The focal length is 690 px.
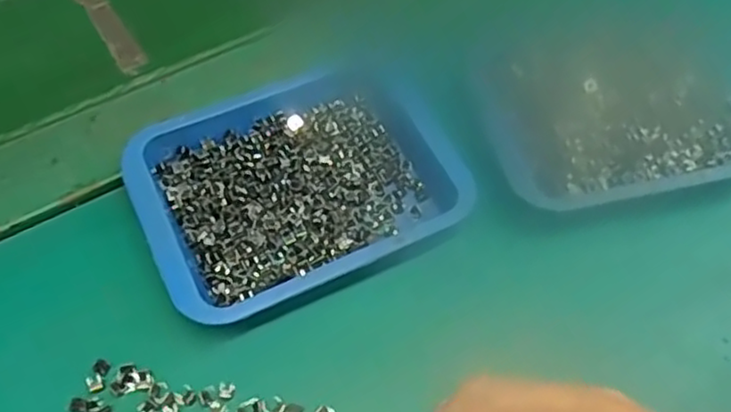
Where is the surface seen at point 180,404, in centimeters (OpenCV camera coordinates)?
(-8.2, 8.8, 30.7)

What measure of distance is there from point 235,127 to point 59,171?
0.09 meters

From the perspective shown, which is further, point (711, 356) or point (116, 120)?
point (116, 120)

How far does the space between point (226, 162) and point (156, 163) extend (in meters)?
0.04

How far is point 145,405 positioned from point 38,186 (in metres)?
0.13

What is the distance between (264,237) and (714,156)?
238 mm

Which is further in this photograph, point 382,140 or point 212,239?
point 382,140

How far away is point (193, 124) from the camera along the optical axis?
366 millimetres

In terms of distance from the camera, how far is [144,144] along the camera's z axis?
1.151ft

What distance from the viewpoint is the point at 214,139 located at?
1.218 feet

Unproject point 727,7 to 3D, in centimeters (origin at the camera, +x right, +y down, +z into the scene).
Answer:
(33.3, -18.2, 63.3)

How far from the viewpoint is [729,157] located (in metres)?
0.36

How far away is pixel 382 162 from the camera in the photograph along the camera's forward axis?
37.3cm

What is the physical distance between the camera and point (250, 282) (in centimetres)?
33.5

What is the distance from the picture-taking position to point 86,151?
0.37 meters

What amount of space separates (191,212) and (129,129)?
0.220ft

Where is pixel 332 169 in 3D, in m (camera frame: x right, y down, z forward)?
(-0.017, -0.019, 0.367)

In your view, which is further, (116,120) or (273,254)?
(116,120)

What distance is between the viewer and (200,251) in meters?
0.34

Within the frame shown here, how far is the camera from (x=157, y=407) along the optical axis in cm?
30.5
